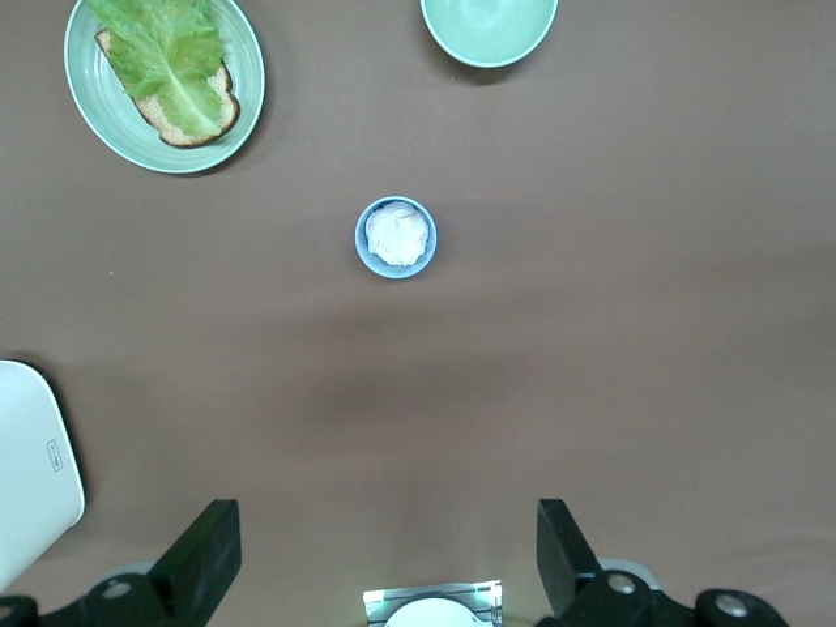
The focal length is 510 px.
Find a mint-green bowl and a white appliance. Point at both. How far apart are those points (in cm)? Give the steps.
Mint-green bowl: at (486, 33), depth ~ 52.7 cm
White appliance: at (42, 490), depth ~ 56.6 cm
Offset in the image plane ~ 69.9 cm
Depth offset = 56.6 - 52.7 = 3.9 cm
Distance = sqrt(offset in the image plane**2 + depth offset**2) = sqrt(69.9**2 + 3.9**2) = 70.0 cm
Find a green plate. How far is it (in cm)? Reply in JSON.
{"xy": [106, 107], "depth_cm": 52.9}
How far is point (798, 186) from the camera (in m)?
0.59
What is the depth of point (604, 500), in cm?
69.0
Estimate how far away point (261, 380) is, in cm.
62.6
